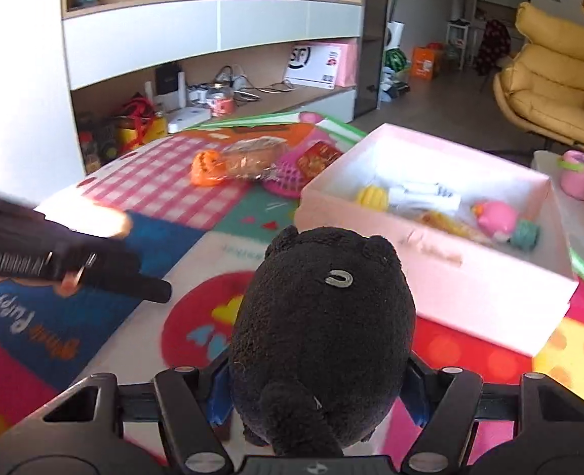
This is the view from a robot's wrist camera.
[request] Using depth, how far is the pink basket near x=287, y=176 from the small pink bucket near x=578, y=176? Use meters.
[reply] roughly 0.725m
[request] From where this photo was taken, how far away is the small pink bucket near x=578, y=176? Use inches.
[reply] It's 26.8in away.
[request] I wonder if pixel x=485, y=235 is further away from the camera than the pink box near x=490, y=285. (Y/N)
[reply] Y
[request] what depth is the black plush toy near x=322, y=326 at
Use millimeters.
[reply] The camera is 96mm from the black plush toy near x=322, y=326.
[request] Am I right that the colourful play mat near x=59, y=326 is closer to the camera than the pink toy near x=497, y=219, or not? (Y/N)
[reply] Y
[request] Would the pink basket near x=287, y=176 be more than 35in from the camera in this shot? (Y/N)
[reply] N
